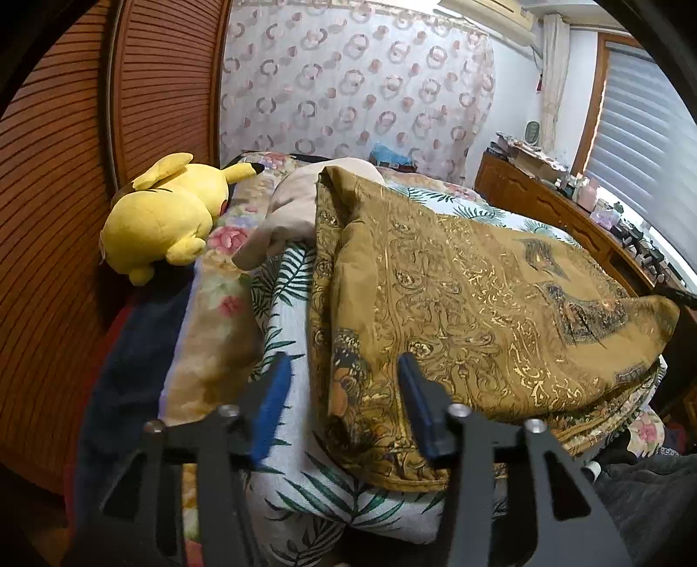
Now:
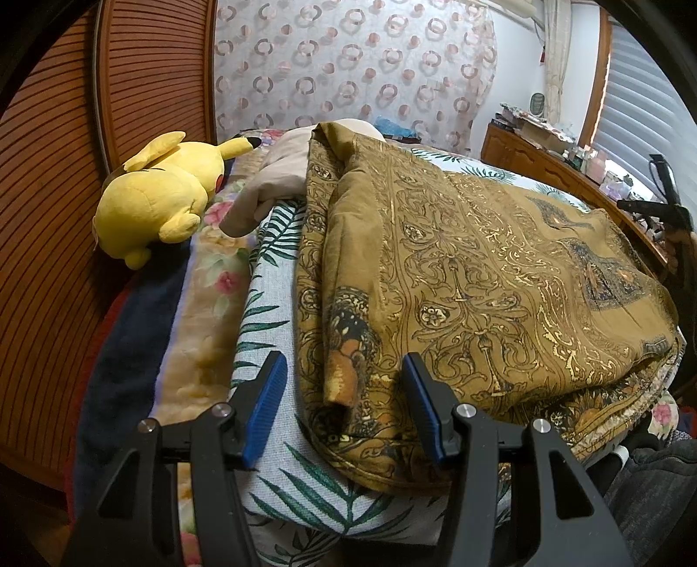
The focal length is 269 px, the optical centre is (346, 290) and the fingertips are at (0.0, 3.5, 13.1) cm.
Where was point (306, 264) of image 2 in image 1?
[318, 307]
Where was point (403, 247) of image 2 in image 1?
[395, 290]
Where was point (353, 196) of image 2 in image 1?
[352, 247]
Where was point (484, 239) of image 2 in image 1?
[466, 282]
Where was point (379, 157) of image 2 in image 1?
[378, 204]
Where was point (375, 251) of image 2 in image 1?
[369, 296]
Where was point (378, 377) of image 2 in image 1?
[369, 397]
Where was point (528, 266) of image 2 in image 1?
[504, 309]
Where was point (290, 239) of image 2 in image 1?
[302, 281]
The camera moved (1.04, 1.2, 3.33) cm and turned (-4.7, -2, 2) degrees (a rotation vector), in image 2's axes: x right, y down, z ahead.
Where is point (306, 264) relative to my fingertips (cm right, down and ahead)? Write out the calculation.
In image 1: (318, 307)
Lens distortion: small
Corrected for the turn = (318, 307) rotated by (4.7, 2, -2) degrees = (328, 286)
Shift in x = 328 - 306 = 22 px
Pixels from centre = 328 - 346 = -18 px
Depth = (focal length * move right - pixels from centre * move ahead) / shift = (269 * 1.04 - (-18) * 3.33) / 22 = (279.76 - (-59.94)) / 22 = 339.7 / 22 = 15.4 cm
Right of the camera = (x - centre x) * depth / focal length = (306 - 346) * 15.4 / 269 = -2.3 cm
Down from the camera = (y - centre y) * depth / focal length = (264 - 290) * 15.4 / 269 = -1.5 cm
Offset = (right, down, depth) - fingertips = (-2.3, -1.5, 15.4) - (0.0, 3.5, 13.1) = (-2.3, -5.0, 2.3) cm
If I closed now, would that point be between the fingertips? no
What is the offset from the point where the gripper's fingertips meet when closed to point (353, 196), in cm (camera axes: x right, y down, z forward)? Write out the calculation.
In image 1: (352, 247)
Lens distortion: too large to triangulate
Depth by eye ≈ 16.4 cm
Right of the camera ≈ 0.4 cm
Down from the camera ≈ -5.9 cm
Offset = (right, down, depth) - fingertips = (0.4, -5.9, 16.4) - (0.0, 3.5, 13.1) = (0.4, -9.4, 3.3) cm
If I closed now, would that point be between the fingertips? no
